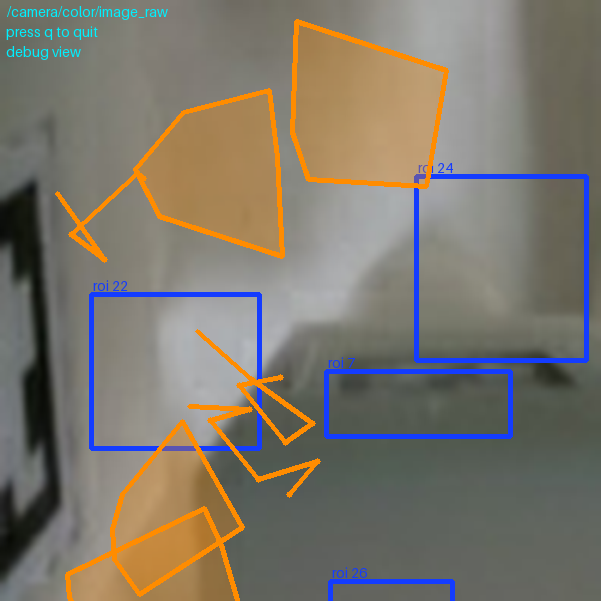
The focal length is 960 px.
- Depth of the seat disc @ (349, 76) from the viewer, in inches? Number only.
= 5.4
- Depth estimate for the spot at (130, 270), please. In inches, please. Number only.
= 5.1
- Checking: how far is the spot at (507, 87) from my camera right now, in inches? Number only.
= 5.3
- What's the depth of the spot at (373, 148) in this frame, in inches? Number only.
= 5.4
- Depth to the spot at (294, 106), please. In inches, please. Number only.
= 5.4
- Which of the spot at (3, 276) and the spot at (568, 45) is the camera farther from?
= spot at (568, 45)
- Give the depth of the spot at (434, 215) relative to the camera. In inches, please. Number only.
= 5.4
